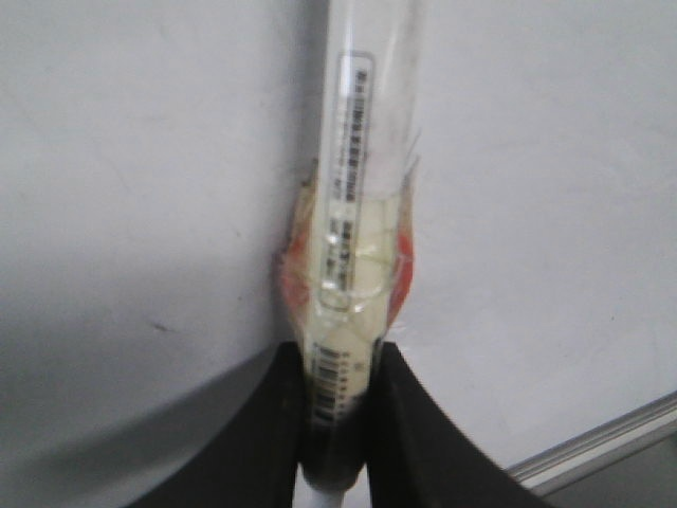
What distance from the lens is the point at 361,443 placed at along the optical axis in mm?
105

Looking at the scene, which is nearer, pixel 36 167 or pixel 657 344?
pixel 36 167

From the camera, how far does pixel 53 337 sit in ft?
0.340

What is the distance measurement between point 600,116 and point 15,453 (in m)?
0.153

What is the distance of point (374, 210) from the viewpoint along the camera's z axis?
9.3 cm

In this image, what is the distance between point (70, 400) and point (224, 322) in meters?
0.035

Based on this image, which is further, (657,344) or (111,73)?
(657,344)

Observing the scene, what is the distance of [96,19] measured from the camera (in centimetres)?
8.3

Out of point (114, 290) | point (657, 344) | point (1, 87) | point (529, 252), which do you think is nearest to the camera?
point (1, 87)

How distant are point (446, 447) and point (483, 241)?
6.8 cm

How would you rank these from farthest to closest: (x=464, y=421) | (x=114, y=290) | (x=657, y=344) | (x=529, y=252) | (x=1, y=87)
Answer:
(x=657, y=344) > (x=464, y=421) > (x=529, y=252) > (x=114, y=290) > (x=1, y=87)

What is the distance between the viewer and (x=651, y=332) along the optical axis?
0.589ft

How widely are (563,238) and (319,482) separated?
0.089 meters

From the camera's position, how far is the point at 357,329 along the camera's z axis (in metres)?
0.098

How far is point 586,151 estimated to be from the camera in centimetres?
13.2

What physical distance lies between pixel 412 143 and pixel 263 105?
3.4 centimetres

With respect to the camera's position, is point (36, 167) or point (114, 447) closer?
point (36, 167)

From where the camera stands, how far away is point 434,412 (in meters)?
0.085

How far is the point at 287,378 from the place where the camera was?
0.094 m

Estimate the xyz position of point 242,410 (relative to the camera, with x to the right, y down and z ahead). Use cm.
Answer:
(-1.6, 2.9, 8.4)

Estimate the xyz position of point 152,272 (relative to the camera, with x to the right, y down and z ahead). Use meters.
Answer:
(-0.037, 0.008, 0.104)

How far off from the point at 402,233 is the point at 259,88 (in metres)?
0.044

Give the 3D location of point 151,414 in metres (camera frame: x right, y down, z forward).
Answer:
(-0.042, 0.041, 0.119)
